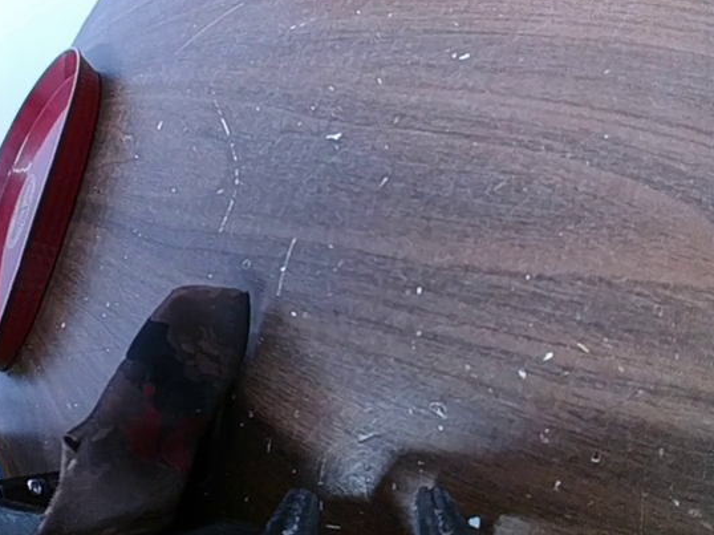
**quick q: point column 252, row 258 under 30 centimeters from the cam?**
Yes

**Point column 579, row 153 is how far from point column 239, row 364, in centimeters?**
11.2

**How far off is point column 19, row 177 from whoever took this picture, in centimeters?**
37.8

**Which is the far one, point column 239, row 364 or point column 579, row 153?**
point column 239, row 364

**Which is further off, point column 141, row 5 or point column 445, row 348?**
point column 141, row 5

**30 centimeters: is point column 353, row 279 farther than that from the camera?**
No

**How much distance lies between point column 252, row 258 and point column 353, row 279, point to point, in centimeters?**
4.1

